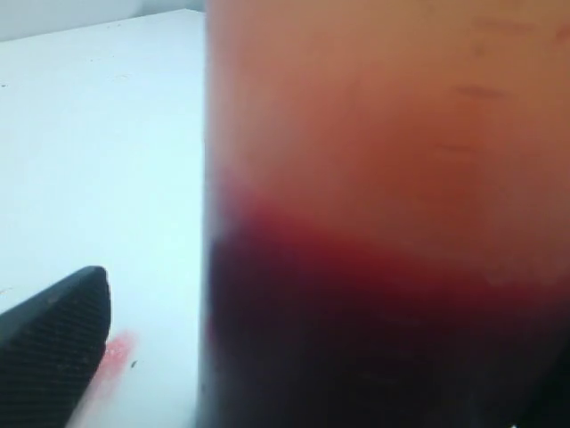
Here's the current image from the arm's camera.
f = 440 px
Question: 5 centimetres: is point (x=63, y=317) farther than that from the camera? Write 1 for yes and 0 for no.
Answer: 1

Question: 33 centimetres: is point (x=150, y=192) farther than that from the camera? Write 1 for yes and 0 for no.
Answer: 0

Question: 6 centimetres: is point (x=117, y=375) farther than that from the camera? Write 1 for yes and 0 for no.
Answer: 1

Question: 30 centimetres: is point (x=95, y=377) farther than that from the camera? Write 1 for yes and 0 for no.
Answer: 0

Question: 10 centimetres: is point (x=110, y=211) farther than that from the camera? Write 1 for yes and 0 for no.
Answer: 1

